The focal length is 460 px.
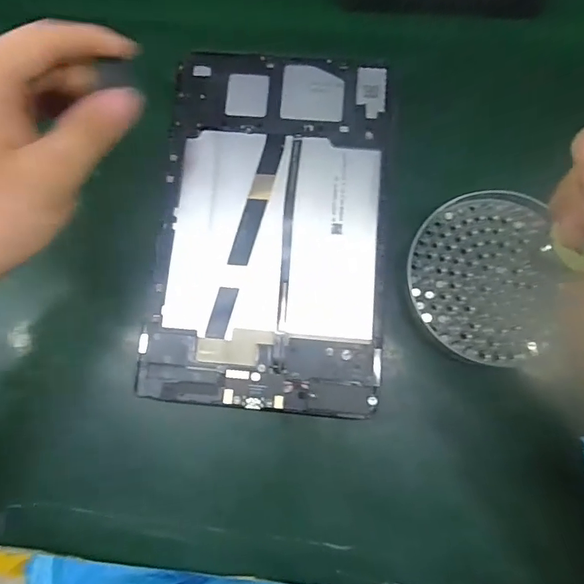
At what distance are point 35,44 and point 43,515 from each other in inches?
10.81

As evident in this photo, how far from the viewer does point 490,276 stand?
31.8 cm

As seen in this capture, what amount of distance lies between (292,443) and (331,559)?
0.074 m

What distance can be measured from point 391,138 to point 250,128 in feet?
0.317

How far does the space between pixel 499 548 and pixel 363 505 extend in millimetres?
90

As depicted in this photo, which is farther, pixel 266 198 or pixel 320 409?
pixel 266 198

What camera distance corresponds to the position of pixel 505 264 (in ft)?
1.048

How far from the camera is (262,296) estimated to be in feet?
0.976

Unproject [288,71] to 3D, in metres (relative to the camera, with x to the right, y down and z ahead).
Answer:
(-0.003, -0.154, 0.328)

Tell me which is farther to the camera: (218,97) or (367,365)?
(218,97)

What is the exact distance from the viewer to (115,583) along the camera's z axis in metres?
0.350

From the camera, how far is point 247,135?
0.319 meters

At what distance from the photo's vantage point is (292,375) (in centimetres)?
28.8

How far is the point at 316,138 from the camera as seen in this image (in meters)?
0.319

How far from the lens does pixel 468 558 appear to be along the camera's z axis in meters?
0.298

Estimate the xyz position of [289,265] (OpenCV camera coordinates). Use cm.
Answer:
(-0.2, -1.7, 30.3)

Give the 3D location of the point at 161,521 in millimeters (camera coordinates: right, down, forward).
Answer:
(-86, 150, 297)

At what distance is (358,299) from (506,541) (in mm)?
182

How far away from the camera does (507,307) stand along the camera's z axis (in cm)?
31.2

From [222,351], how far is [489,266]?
0.186m
